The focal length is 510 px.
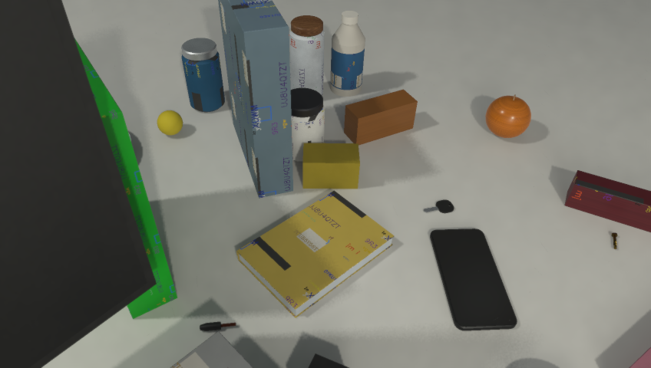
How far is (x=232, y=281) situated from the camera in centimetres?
65.6

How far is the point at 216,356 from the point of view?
497mm

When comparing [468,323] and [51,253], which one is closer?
[51,253]

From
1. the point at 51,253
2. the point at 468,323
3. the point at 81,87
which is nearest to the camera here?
the point at 81,87

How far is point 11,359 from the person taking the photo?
0.416 metres

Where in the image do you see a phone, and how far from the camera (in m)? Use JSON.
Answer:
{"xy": [471, 280], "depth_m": 0.656}

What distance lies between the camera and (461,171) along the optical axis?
0.829 m

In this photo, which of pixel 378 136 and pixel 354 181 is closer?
pixel 354 181

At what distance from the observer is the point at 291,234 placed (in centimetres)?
69.3

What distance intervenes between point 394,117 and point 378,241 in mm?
271

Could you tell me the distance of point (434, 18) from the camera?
4.130ft

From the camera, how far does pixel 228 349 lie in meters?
0.503

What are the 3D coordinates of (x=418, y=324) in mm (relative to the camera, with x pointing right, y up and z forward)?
(112, -171, 616)

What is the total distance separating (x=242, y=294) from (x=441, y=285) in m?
0.257

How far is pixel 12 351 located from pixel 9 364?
0.044 ft

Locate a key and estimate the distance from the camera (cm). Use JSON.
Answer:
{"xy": [441, 207], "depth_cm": 76.2}

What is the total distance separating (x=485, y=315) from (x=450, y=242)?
119mm

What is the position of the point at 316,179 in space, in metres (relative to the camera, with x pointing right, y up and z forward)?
(-0.014, 0.008, 0.777)

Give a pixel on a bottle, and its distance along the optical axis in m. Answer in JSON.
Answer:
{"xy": [347, 57], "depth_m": 0.928}

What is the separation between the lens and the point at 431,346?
1.950 feet

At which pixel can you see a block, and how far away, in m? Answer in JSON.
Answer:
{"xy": [379, 116], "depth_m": 0.854}
